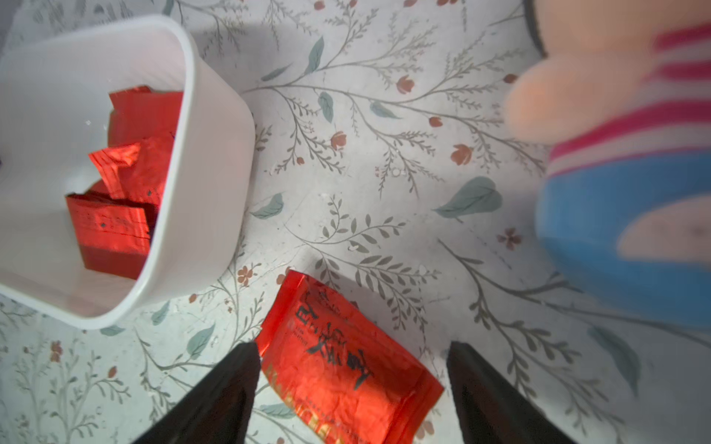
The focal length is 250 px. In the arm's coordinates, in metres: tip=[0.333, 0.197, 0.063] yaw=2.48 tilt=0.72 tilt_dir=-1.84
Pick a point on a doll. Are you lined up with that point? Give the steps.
Doll: pixel (616, 153)
Where the gripper would land if lowered vertically: (370, 341)
Offset right in the picture ~ 0.083 m
Offset up in the picture ~ 0.064 m
Picture right, in the arm's axes = (cos(yaw), sin(yaw)) = (cos(2.48), sin(2.48)) = (-0.789, 0.614)
Picture up, in the arm's axes = (-sin(yaw), cos(yaw)) = (-0.614, -0.789)
Move = offset right * picture right + offset up * picture up = 0.083 * (-0.789, 0.614) + 0.064 * (-0.614, -0.789) = (-0.105, 0.000) m
Goal = tip + move = (0.333, 0.197) + (-0.105, 0.000) = (0.228, 0.197) m
Length of the move = sqrt((-0.105)**2 + 0.000**2) = 0.105 m
Lined up (within 0.02 m)? 0.105 >= 0.02, so no
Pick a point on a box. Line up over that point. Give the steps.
Box: pixel (216, 161)
Where the gripper would land if lowered vertically: (370, 341)
Offset right in the picture ~ -0.089 m
Offset up in the picture ~ 0.089 m
Picture right, in the arm's axes = (cos(yaw), sin(yaw)) = (cos(2.48), sin(2.48)) = (-0.789, 0.614)
Picture up, in the arm's axes = (-sin(yaw), cos(yaw)) = (-0.614, -0.789)
Move = offset right * picture right + offset up * picture up = -0.089 * (-0.789, 0.614) + 0.089 * (-0.614, -0.789) = (0.016, -0.125) m
Goal = tip + move = (0.333, 0.197) + (0.016, -0.125) = (0.349, 0.072) m
Length of the move = sqrt(0.016**2 + (-0.125)**2) = 0.126 m
Lined up to begin with (within 0.02 m)? 0.126 >= 0.02, so no
